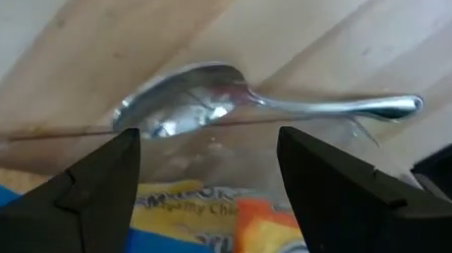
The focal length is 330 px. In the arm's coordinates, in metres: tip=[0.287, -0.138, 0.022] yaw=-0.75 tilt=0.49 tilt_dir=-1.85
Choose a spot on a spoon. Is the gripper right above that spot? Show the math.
Spoon: at (185, 99)
Going straight down, the gripper lands at: (189, 81)
Error right in the picture ≈ -0.002 m
Error up in the picture ≈ -0.008 m
Picture right, in the arm's axes = (cos(yaw), sin(yaw)) = (cos(-0.75), sin(-0.75)) = (0.732, -0.682)
Picture up, in the arm's axes = (-sin(yaw), cos(yaw)) = (0.682, 0.732)
Move = error right * picture right + error up * picture up = -0.002 * (0.732, -0.682) + (-0.008) * (0.682, 0.732) = (-0.007, -0.004) m
New position = tip + move = (0.287, -0.138) + (-0.007, -0.004) = (0.280, -0.142) m
Length of the move = sqrt((-0.007)^2 + (-0.004)^2) = 0.008 m
Lined up (within 0.02 m)? 0.008 < 0.02, so yes
